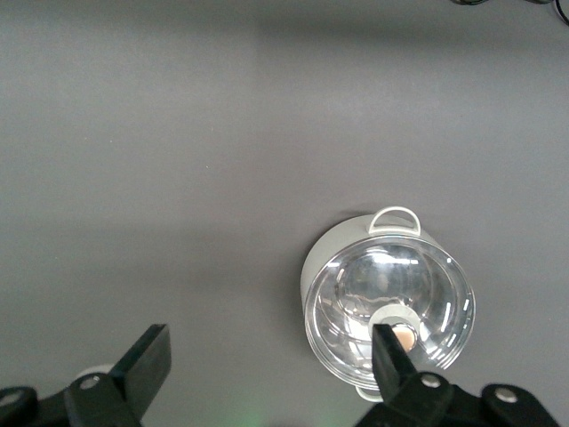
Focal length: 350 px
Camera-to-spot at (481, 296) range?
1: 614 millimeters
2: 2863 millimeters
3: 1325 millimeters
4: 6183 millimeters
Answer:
1
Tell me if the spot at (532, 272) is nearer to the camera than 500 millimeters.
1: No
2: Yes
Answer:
1
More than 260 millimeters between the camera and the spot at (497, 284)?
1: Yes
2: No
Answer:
1
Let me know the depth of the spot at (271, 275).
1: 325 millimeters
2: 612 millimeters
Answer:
2
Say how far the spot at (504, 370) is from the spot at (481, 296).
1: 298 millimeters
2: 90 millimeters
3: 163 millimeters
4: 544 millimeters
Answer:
3
